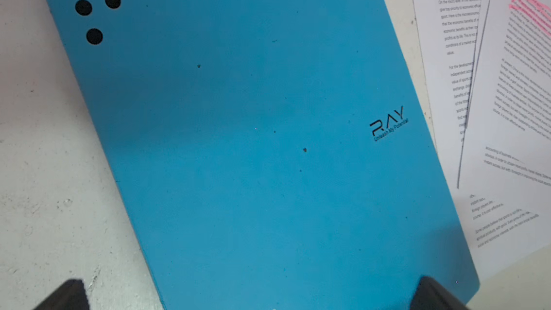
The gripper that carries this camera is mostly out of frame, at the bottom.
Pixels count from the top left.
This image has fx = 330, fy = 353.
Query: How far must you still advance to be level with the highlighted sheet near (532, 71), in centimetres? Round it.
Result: 27 cm or so.
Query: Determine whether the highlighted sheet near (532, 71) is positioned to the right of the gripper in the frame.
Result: Yes
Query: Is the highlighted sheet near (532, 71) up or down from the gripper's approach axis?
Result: It's down in the gripper's frame.
